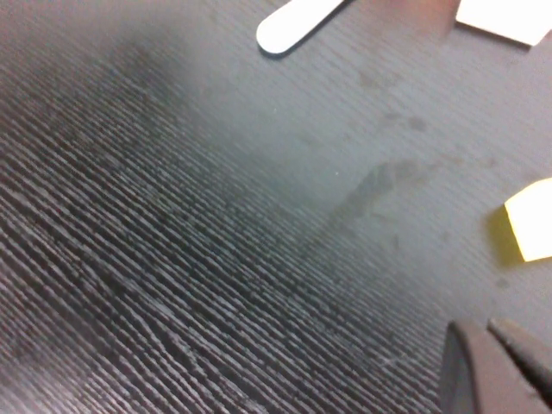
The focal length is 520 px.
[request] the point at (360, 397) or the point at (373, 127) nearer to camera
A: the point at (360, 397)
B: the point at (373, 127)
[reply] A
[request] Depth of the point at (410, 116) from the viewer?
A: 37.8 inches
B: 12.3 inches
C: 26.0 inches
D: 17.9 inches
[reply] B
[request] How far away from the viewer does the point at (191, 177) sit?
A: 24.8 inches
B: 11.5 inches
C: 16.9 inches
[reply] B
